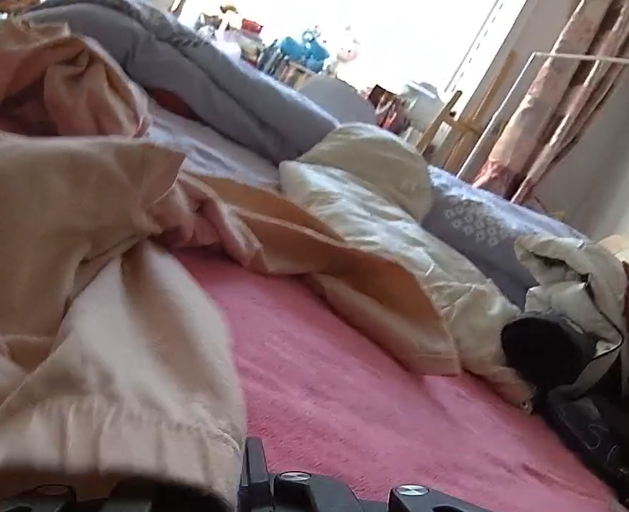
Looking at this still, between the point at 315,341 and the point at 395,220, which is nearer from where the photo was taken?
the point at 315,341

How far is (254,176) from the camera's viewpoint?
2.831 feet

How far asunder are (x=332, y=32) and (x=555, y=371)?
2800 millimetres

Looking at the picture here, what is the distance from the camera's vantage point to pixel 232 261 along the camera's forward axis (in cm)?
43.1

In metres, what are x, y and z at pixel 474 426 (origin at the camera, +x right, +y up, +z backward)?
(0.144, -0.143, -0.439)

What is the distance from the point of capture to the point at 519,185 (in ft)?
7.55

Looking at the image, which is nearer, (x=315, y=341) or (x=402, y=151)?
(x=315, y=341)

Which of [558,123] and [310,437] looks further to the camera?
[558,123]

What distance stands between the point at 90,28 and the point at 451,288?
89.9 cm

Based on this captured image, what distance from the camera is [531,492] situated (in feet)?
1.24

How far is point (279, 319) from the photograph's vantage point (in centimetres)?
38.4

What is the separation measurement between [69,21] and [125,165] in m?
1.02

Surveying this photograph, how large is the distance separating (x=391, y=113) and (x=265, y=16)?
1018 millimetres

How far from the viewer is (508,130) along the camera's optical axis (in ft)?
7.47

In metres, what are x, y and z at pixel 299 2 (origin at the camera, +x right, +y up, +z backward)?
(-0.044, 1.503, -2.931)

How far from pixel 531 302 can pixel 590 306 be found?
192 mm

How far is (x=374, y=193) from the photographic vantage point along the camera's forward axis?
92.9cm

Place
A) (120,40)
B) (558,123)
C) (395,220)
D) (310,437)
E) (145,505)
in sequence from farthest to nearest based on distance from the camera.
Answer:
1. (558,123)
2. (120,40)
3. (395,220)
4. (310,437)
5. (145,505)

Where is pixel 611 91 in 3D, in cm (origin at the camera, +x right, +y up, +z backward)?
(144.5, 82.2, -222.1)

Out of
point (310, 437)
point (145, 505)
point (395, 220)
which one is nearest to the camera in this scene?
point (145, 505)

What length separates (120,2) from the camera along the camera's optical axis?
1.05 metres

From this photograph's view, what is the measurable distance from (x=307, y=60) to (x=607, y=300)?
2.61 meters

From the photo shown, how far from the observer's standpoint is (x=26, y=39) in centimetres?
41.3
